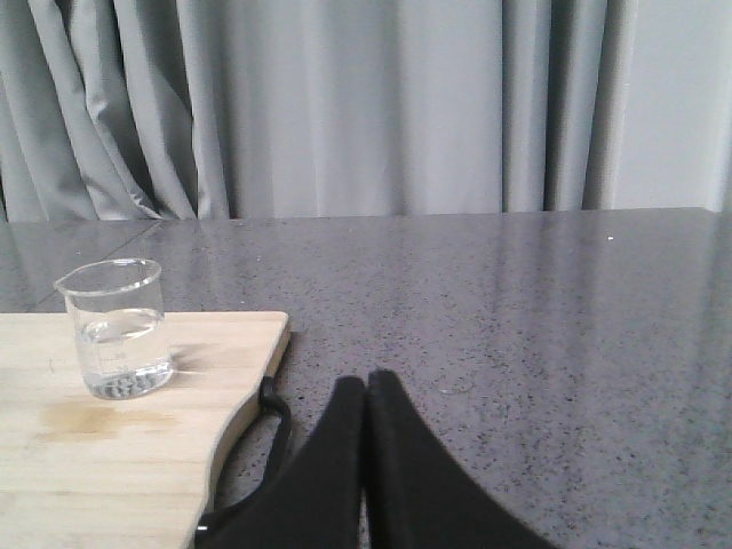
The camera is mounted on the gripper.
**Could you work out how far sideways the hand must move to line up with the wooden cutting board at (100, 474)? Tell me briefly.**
My estimate is 112mm left.

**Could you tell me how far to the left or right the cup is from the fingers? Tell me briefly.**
Roughly 124mm left for the cup.

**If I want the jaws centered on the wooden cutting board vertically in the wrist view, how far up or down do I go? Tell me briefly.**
95mm down.

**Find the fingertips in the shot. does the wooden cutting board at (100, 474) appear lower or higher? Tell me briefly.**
The wooden cutting board at (100, 474) is lower in the shot.

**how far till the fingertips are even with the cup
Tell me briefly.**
About 155mm, forward only.

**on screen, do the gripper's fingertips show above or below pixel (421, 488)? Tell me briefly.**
In the 2D image, the gripper's fingertips are above pixel (421, 488).

